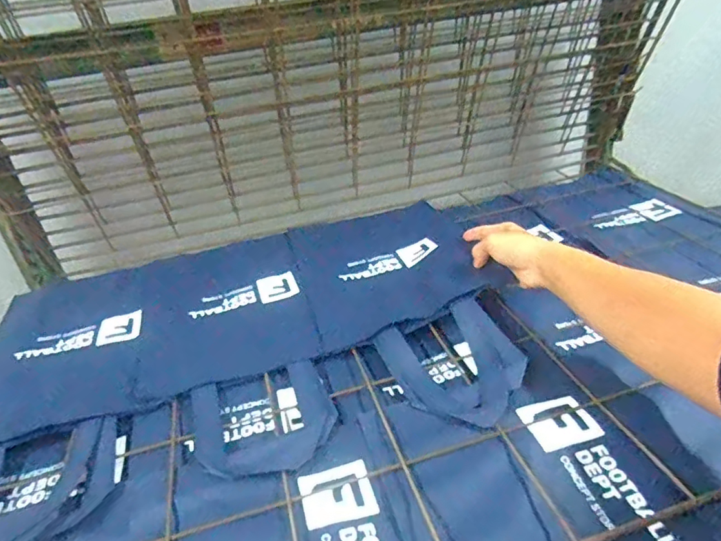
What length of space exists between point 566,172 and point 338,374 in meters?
0.693

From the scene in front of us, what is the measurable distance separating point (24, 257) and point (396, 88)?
0.627 metres

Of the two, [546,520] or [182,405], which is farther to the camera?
[182,405]

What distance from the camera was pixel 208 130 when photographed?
28.21 inches

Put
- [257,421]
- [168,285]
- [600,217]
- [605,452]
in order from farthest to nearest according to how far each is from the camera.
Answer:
[600,217] > [168,285] > [257,421] > [605,452]

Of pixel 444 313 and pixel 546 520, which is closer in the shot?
pixel 546 520

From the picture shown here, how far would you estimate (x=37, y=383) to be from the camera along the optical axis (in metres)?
0.589

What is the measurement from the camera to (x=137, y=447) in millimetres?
506

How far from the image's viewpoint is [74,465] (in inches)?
18.96

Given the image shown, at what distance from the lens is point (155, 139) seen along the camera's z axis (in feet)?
2.368

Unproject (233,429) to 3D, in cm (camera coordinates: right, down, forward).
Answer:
(-12.8, 16.0, 51.3)

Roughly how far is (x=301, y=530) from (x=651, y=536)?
270 mm

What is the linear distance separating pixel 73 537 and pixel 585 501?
16.71 inches

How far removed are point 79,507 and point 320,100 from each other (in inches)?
23.02

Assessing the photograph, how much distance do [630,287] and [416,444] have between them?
24.4 centimetres

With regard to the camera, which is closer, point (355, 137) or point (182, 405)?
point (182, 405)

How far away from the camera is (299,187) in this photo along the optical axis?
0.838 metres

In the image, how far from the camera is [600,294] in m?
0.482

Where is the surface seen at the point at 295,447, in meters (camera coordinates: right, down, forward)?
(-0.061, 0.167, 0.482)

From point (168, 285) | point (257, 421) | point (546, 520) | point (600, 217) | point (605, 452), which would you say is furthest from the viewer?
point (600, 217)

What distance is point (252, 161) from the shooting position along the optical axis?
0.781m

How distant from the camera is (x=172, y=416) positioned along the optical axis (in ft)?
1.741

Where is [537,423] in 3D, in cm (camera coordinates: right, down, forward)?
(16.5, 14.2, 47.6)
